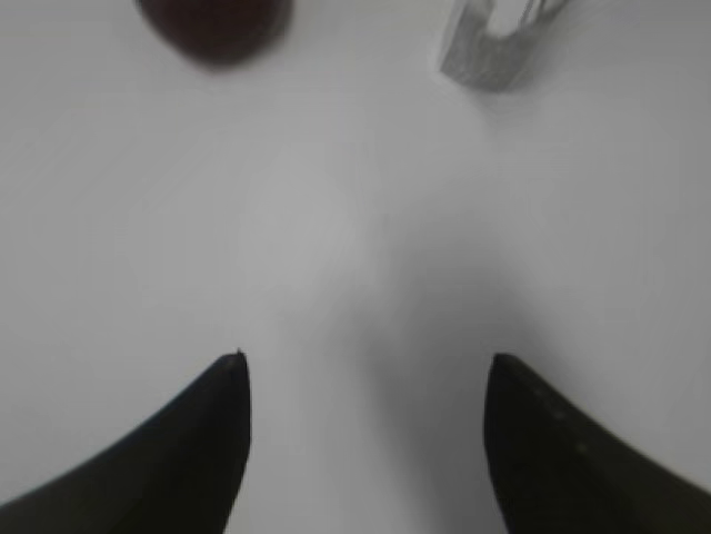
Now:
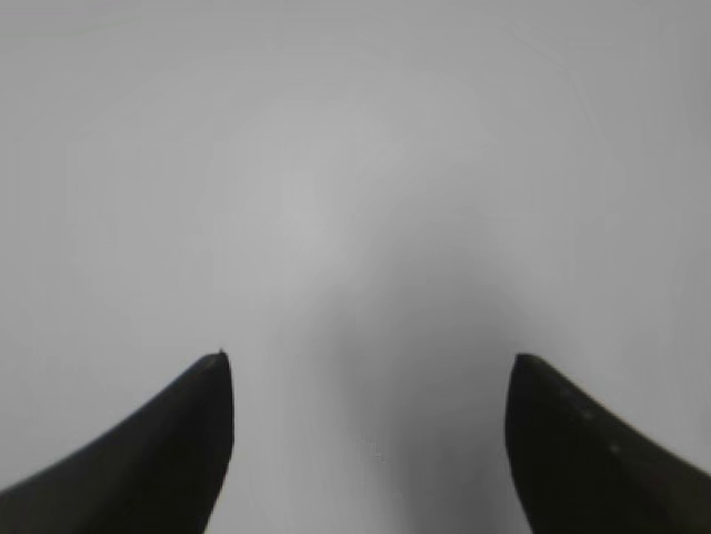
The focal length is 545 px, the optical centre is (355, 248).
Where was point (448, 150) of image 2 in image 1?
[433, 250]
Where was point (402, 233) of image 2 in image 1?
[397, 340]
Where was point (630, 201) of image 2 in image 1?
[624, 279]
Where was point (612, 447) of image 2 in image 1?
on the gripper
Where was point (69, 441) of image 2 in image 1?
out of view
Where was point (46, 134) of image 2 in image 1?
[29, 287]
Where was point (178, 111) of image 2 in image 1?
[158, 247]
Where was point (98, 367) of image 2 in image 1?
hidden
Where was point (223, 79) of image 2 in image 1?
[199, 208]
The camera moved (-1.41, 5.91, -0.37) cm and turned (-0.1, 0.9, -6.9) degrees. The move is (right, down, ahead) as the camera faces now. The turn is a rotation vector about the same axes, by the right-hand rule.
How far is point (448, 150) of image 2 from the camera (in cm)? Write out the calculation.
Same point in image 1: (433, 250)
Lens distortion: small
With the camera's turn undone = (433, 250) rotated by (0.1, -0.9, 6.9) degrees = (424, 258)
Disparity in y = 258 − 150 = 108 px
Pixels from centre = 258 − 248 = 10 px
Depth = (focal length × move down − pixels from centre × move ahead) / disparity = (545 × 5.91 − 10 × (-0.37)) / 108 = (3220.95 − (-3.7)) / 108 = 3224.65 / 108 = 29.9 cm
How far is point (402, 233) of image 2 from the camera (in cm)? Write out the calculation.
Same point in image 1: (397, 340)
Lens distortion: small
With the camera's turn undone = (397, 340) rotated by (0.1, -0.9, 6.9) degrees = (377, 343)
Disparity in y = 343 − 233 = 110 px
Pixels from centre = 343 − 248 = 95 px
Depth = (focal length × move down − pixels from centre × move ahead) / disparity = (545 × 5.91 − 95 × (-0.37)) / 110 = (3220.95 − (-35.15)) / 110 = 3256.1 / 110 = 29.6 cm
